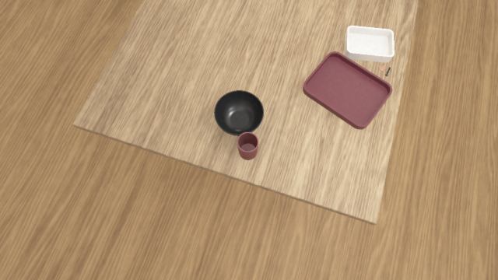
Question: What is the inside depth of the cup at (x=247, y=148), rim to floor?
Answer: about 8.2 cm

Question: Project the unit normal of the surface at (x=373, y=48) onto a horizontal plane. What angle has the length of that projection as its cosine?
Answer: about 90 deg

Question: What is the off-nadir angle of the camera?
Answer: about 21 deg

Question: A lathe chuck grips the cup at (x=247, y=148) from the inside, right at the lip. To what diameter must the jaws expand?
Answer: about 5.6 cm

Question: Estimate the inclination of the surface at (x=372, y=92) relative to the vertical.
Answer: about 90 deg

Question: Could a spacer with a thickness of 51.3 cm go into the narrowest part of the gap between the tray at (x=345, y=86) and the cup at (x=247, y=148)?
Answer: no

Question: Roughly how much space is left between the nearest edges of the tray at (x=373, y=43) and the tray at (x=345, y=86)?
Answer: about 1.3 cm

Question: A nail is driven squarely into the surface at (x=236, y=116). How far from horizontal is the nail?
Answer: about 90 deg

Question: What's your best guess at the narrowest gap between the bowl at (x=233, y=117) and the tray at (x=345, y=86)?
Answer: about 16.2 cm

